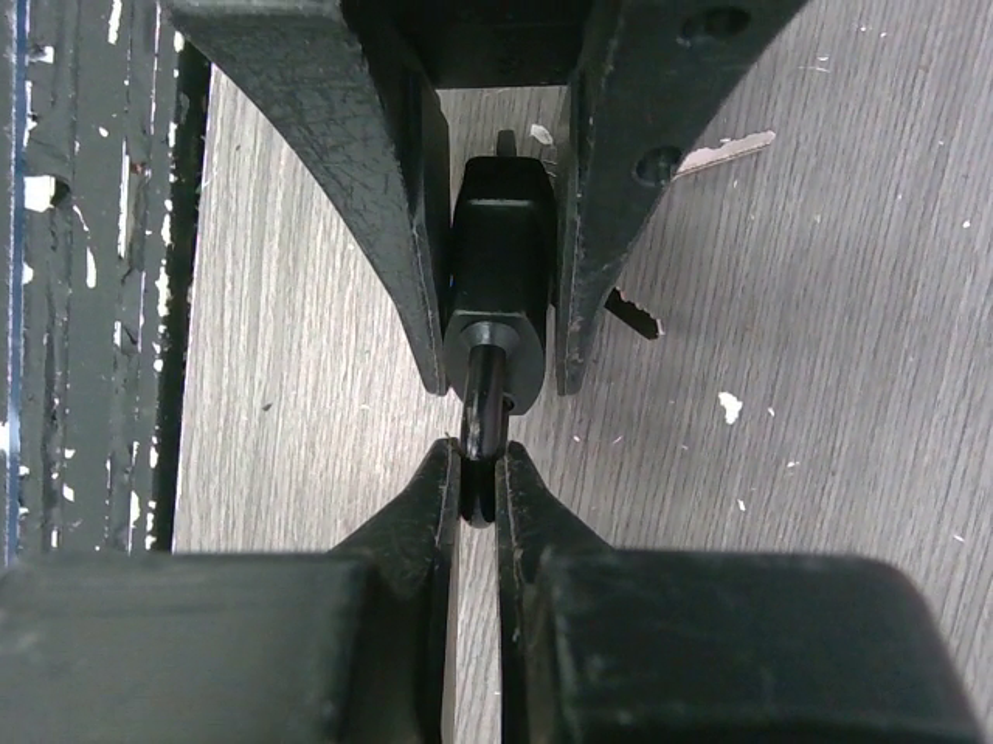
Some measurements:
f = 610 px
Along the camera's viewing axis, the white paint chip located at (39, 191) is 0.219 m out.
